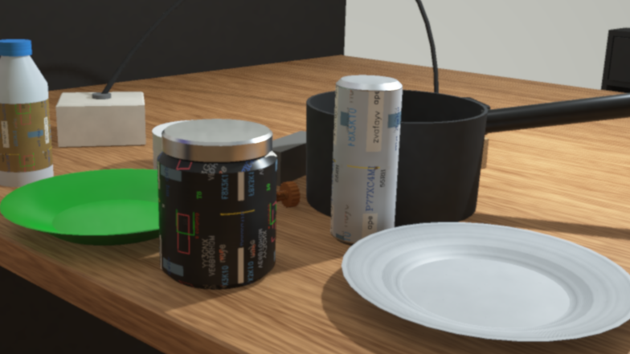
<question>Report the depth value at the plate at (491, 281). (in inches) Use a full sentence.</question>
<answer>The camera's distance to the plate at (491, 281) comes out to 21.9 inches.</answer>
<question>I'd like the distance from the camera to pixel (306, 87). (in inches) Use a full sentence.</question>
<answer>The camera sees pixel (306, 87) at a depth of 53.5 inches.</answer>
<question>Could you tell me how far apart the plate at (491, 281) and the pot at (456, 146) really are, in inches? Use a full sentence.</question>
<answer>The distance of the plate at (491, 281) from the pot at (456, 146) is about 5.8 inches.</answer>
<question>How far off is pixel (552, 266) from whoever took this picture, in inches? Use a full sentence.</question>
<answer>Pixel (552, 266) sits 22.7 inches from the camera.</answer>
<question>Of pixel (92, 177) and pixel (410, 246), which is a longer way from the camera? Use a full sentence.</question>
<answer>Between pixel (92, 177) and pixel (410, 246), the more distant from the lens is pixel (92, 177).</answer>
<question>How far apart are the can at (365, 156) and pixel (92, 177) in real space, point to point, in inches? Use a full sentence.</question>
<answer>The actual distance between the can at (365, 156) and pixel (92, 177) is close to 11.1 inches.</answer>
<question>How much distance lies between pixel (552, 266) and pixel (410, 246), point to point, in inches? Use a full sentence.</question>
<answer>Pixel (552, 266) and pixel (410, 246) sit about 4.2 inches from each other.</answer>
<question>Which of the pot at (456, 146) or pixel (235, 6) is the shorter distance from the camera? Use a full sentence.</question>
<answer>Looking at the pot at (456, 146) and pixel (235, 6), the camera sits closer to the pot at (456, 146).</answer>
